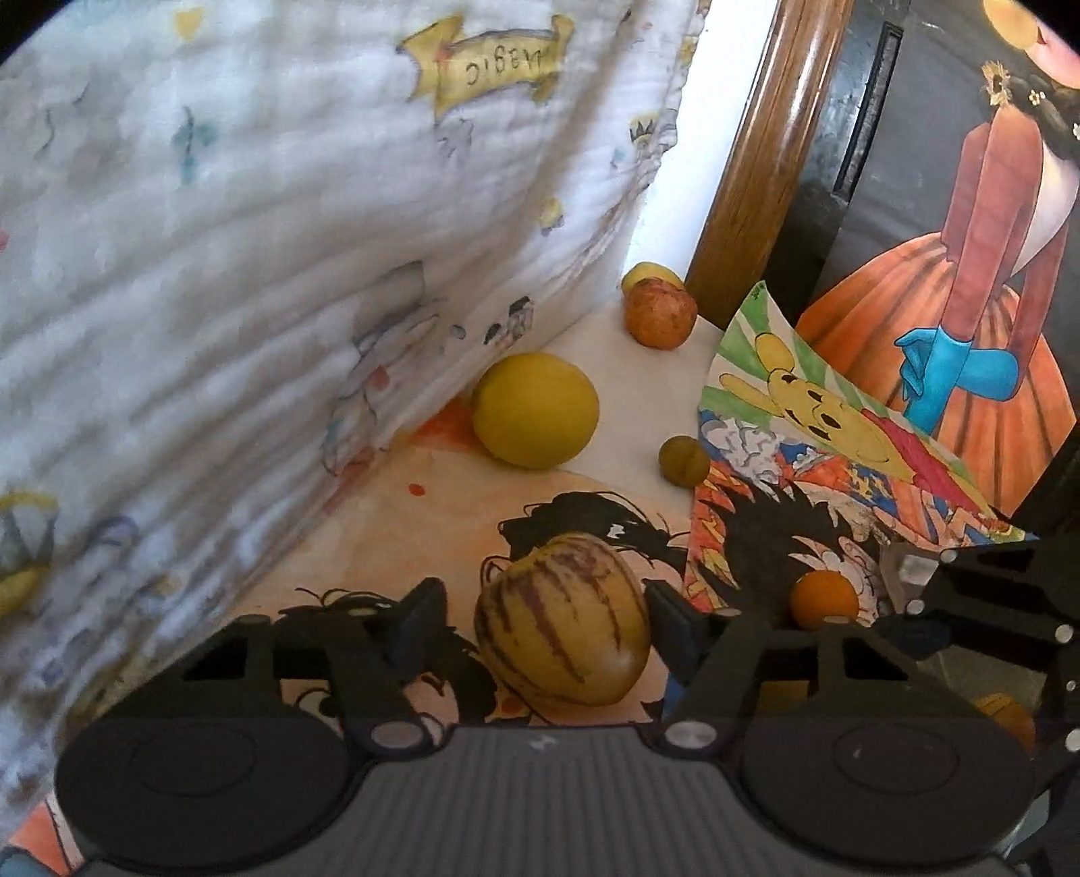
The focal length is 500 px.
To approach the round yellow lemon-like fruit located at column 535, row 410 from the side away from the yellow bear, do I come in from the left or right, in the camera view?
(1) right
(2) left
2
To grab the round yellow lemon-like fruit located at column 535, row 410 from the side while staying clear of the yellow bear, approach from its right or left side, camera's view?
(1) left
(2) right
1
